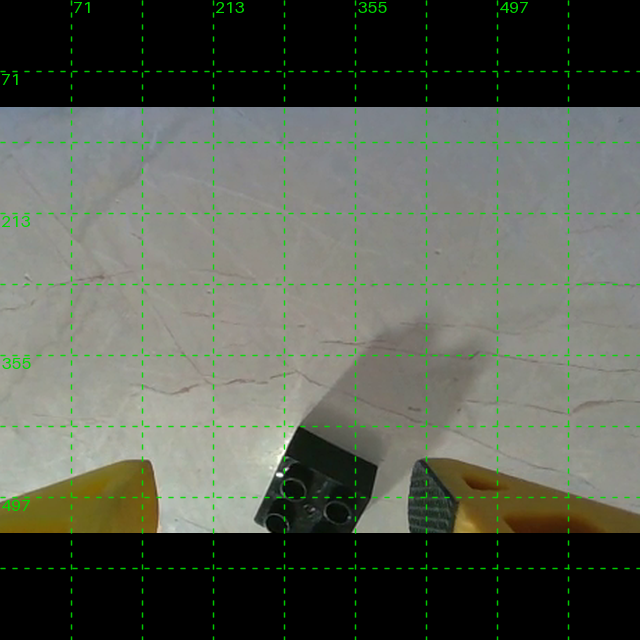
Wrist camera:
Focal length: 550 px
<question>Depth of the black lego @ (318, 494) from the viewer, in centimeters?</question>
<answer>~18 centimetres.</answer>
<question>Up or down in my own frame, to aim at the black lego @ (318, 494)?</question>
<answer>Down.</answer>
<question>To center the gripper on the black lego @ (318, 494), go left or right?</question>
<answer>Right.</answer>
